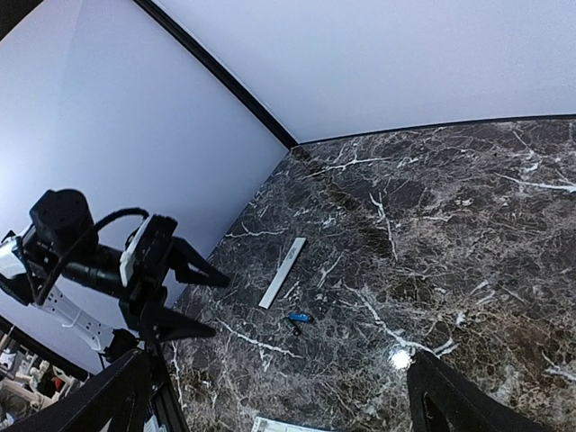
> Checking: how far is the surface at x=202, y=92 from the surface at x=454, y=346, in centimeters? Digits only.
89.5
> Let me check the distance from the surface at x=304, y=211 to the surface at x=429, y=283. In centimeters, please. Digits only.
35.3
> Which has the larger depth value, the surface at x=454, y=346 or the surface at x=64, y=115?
surface at x=64, y=115
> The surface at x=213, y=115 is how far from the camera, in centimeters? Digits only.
89.3
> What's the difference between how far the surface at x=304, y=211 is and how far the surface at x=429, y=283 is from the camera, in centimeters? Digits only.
31.7
